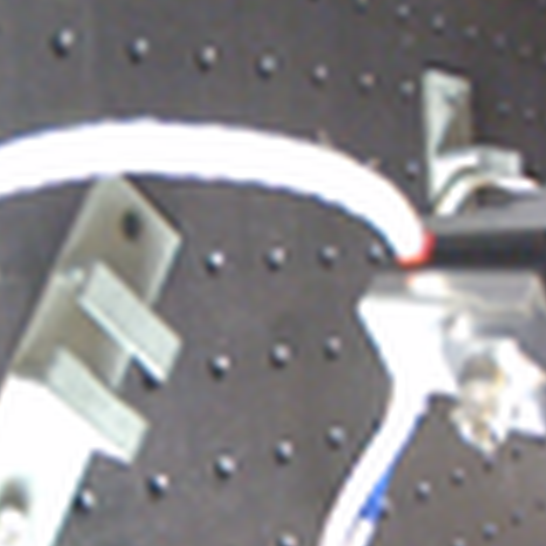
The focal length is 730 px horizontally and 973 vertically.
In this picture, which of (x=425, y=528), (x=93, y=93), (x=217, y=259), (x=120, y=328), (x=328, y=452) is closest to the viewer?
(x=120, y=328)

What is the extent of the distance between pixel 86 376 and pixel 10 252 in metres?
0.04

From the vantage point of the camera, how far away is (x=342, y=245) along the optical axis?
0.27 meters

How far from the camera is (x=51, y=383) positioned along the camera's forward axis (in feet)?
0.58

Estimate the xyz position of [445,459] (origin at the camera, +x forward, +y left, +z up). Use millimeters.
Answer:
(313, -77, -62)

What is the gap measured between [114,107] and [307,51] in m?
0.08

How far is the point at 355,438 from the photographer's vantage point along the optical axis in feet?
0.91

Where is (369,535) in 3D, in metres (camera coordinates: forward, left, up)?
(0.281, -0.039, -0.079)

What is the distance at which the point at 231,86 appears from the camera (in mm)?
244

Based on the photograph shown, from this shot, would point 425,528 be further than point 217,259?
Yes

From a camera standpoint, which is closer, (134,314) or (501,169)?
(134,314)

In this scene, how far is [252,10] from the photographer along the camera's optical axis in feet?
0.82

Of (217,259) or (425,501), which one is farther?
(425,501)

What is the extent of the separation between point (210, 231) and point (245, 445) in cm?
5.6

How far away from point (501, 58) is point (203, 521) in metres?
0.23

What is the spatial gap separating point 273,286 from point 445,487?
4.70 inches

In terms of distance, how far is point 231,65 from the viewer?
0.24 meters

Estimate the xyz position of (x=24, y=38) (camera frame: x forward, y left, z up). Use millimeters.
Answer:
(197, 71, 51)

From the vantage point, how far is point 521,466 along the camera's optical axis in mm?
355

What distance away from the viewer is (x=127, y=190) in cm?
21.6

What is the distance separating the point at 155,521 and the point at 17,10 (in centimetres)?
12.4

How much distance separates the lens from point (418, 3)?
1.019ft

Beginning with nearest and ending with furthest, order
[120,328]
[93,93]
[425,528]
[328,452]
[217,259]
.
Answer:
[120,328], [93,93], [217,259], [328,452], [425,528]
